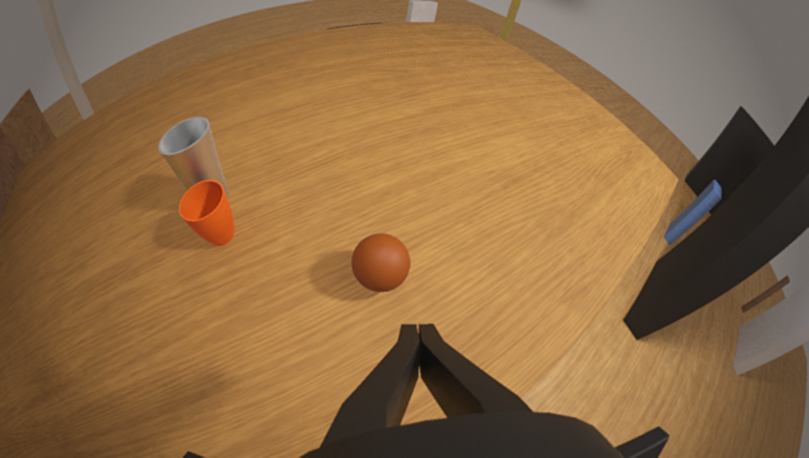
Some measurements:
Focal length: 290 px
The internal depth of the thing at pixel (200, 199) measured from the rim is 2.4 in.
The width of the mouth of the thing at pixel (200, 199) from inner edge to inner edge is 2.0 in.
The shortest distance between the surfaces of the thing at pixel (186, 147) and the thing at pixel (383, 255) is 7.5 in.
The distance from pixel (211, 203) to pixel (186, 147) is 3.2 in.
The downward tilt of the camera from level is 55°.
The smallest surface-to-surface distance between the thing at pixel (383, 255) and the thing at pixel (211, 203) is 5.6 in.
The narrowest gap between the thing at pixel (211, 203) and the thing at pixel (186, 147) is 0.4 in.
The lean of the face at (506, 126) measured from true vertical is 90°.
